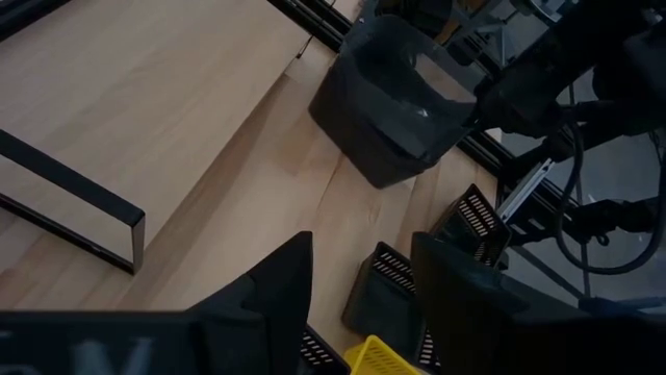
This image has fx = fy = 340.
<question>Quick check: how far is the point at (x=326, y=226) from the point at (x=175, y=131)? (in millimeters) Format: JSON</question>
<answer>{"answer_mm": 217}</answer>
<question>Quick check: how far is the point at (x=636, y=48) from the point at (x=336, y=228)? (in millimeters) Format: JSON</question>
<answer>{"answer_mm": 353}</answer>
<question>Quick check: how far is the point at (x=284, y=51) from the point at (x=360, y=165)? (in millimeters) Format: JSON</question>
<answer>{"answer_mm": 196}</answer>
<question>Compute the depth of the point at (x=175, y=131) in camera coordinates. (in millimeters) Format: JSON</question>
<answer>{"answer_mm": 357}</answer>
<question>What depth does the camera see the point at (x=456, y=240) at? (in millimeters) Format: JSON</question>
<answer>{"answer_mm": 574}</answer>
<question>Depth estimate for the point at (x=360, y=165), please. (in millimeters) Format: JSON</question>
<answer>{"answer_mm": 514}</answer>
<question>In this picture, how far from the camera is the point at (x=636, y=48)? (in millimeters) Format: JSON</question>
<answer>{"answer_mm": 275}</answer>
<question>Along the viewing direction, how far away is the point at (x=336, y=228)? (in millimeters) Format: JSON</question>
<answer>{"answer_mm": 464}</answer>
